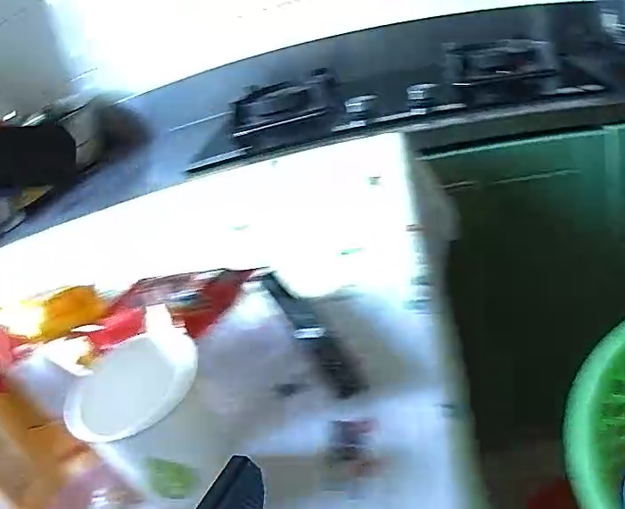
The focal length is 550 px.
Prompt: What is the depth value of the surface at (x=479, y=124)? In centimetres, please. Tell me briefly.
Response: The camera is separated from the surface at (x=479, y=124) by 80.1 centimetres.

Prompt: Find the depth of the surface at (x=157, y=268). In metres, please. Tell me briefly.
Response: Looking through the camera, the surface at (x=157, y=268) is about 0.571 metres away.

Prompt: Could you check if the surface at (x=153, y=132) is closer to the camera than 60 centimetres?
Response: no

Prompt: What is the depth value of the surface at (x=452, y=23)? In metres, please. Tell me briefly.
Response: Relative to the camera, the surface at (x=452, y=23) sits at a depth of 1.195 metres.

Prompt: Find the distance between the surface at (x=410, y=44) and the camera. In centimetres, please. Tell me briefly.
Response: From the lens, the surface at (x=410, y=44) is about 122.7 centimetres away.

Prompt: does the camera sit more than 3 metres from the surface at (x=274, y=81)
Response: no

